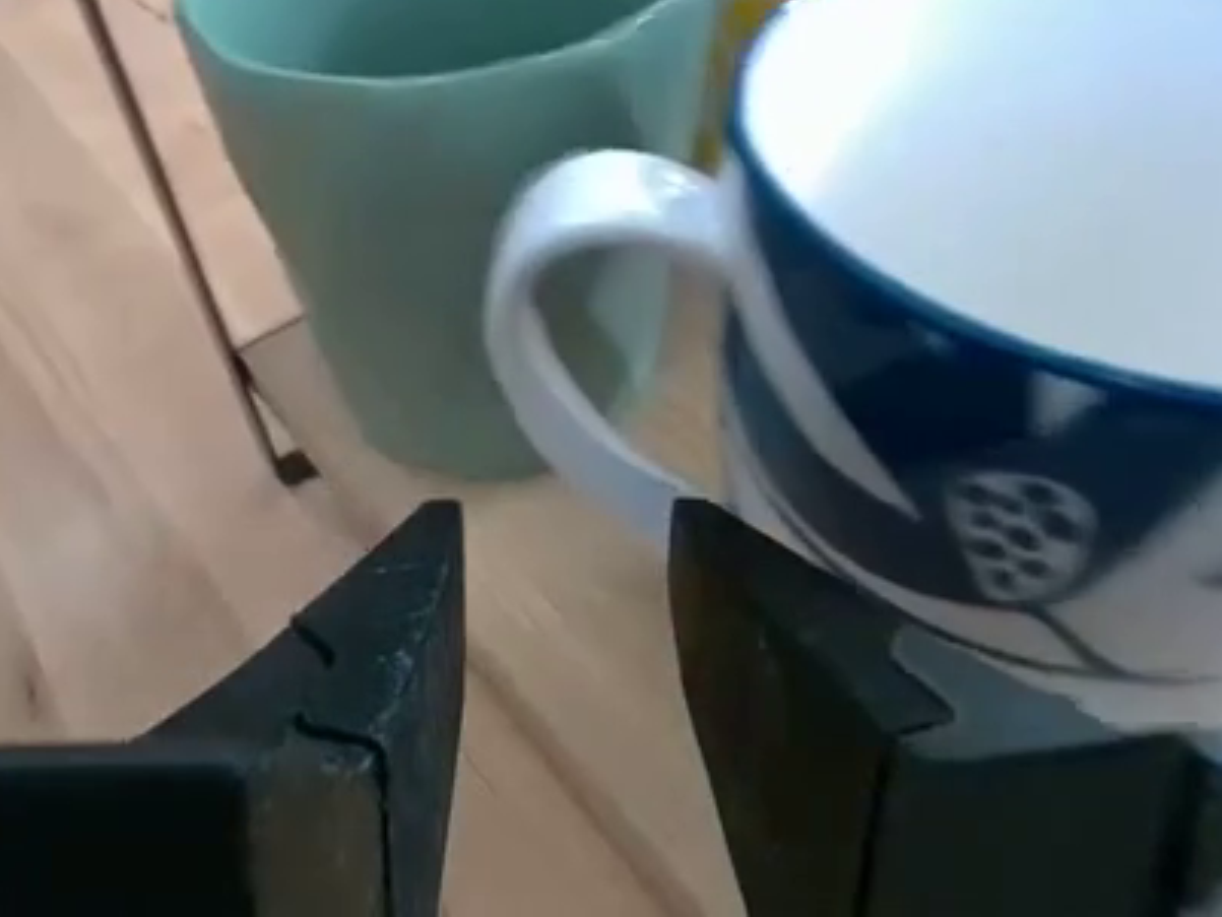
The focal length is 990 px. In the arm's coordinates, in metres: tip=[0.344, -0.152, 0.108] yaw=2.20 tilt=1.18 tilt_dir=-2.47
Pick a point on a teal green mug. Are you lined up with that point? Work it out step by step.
Teal green mug: pixel (452, 156)
Where the gripper would land, going straight down: (597, 823)
Error right in the picture ≈ -0.014 m
Error up in the picture ≈ 0.056 m
Picture right, in the arm's axes = (cos(yaw), sin(yaw)) = (cos(2.20), sin(2.20)) = (-0.589, 0.808)
Picture up, in the arm's axes = (-sin(yaw), cos(yaw)) = (-0.808, -0.589)
Move = error right × picture right + error up × picture up = -0.014 × (-0.589, 0.808) + 0.056 × (-0.808, -0.589) = (-0.037, -0.044) m
Target = tip + move = (0.344, -0.152) + (-0.037, -0.044) = (0.307, -0.196) m
Length of the move = √((-0.037)² + (-0.044)²) = 0.057 m
Lined up (within 0.02 m)? 0.057 ≥ 0.02, so no
